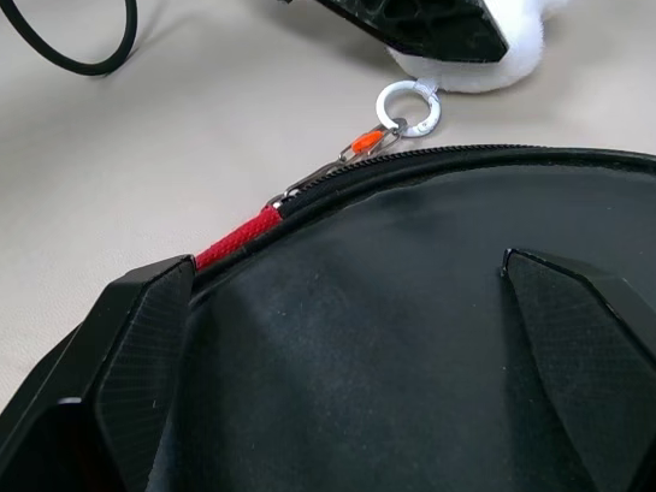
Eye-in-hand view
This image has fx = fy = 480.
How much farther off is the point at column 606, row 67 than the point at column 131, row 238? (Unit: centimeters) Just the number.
2.9
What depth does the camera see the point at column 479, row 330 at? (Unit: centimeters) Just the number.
9.9
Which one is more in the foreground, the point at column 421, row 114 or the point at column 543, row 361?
point at column 543, row 361
